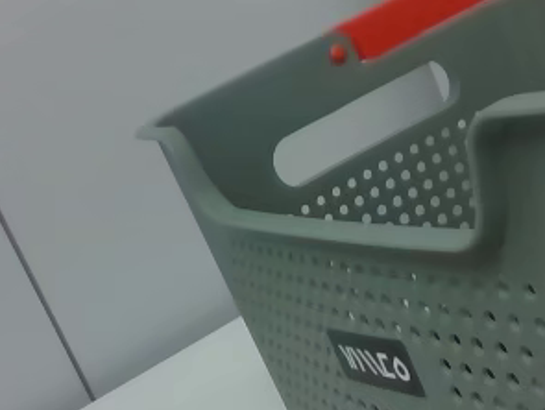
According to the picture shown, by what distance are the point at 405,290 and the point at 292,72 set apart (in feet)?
0.77

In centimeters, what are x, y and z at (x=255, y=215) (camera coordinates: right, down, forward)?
(-0.6, 0.4, 42.0)

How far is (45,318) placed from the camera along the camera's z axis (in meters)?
0.80

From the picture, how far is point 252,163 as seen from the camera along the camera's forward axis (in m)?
0.55

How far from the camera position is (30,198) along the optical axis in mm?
788

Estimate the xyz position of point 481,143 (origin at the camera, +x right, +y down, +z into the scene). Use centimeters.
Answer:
(4.9, -1.5, 26.8)

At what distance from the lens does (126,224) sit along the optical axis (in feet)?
2.69

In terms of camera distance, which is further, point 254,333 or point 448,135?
point 448,135

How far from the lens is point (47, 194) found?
793 mm

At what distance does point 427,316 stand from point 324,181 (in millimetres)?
240

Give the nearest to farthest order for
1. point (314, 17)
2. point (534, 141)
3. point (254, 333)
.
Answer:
point (534, 141)
point (254, 333)
point (314, 17)

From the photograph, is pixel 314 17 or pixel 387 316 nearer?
pixel 387 316

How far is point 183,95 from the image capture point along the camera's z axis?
830 mm

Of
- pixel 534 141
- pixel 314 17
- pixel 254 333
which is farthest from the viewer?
pixel 314 17

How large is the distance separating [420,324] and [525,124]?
10.8cm

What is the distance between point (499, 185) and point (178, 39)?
0.58 m

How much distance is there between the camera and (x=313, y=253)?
38.9 centimetres

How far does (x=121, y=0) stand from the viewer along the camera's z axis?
0.80 m

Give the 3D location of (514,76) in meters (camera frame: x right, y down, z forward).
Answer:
(0.127, -0.067, 0.600)

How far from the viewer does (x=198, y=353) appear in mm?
800

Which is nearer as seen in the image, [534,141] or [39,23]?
[534,141]
